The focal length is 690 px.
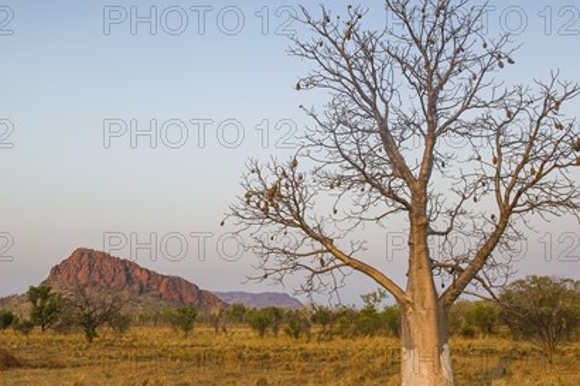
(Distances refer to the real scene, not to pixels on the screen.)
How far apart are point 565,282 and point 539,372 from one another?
33.1 ft

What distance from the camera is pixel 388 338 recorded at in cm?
3871

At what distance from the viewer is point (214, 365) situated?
22832 millimetres

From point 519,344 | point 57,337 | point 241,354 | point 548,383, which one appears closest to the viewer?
point 548,383

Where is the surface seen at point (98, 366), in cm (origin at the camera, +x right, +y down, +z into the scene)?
(-603, 547, 2145)

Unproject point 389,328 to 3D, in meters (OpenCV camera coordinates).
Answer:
(5.84, 8.00, 41.40)

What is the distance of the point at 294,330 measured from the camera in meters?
39.6

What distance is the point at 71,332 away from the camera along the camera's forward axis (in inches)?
1774

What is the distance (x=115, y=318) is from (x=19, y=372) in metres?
21.3

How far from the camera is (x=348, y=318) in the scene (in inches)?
1683

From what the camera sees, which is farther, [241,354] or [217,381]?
[241,354]

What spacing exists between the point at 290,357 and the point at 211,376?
26.3 feet

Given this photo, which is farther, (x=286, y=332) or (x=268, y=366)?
(x=286, y=332)

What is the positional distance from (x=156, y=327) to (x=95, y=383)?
4998 cm

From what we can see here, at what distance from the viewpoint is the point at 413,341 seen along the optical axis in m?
9.02

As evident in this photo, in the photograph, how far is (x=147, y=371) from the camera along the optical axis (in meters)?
20.3

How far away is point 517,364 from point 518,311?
15.1m

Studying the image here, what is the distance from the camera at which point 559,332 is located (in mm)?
26564

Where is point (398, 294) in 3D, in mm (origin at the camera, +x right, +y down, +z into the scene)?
(1429, 1352, 9326)

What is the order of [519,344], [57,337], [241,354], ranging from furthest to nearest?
[57,337], [519,344], [241,354]

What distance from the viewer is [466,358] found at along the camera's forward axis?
83.9ft

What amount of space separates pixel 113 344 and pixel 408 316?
27715 millimetres
